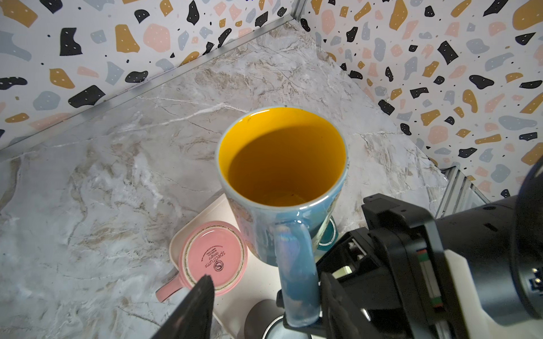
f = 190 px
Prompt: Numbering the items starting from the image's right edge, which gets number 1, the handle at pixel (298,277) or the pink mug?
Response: The handle

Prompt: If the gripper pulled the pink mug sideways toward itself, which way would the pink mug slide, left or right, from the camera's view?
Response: Right

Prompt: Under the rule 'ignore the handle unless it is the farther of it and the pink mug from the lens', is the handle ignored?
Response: Yes

